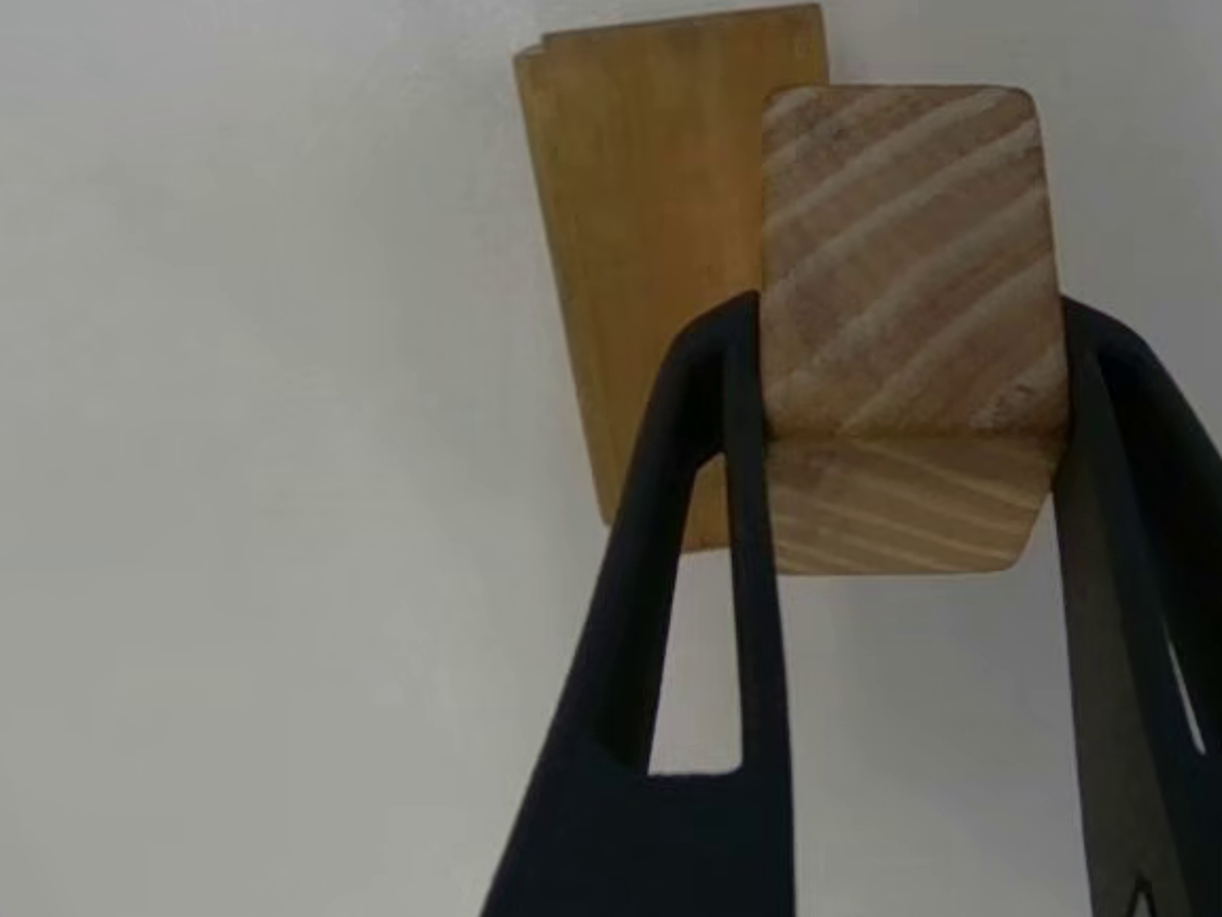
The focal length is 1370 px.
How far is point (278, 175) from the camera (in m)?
0.181
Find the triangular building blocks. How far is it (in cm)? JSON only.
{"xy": [904, 319], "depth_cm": 11.3}
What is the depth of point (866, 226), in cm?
11.6
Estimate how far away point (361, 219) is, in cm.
18.4
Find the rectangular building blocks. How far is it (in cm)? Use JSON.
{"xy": [660, 236], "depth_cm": 15.7}
